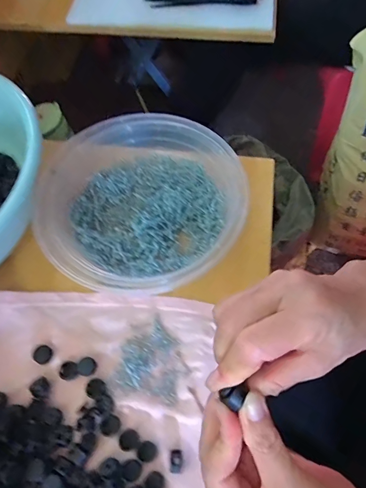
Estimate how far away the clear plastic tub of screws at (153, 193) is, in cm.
41.8
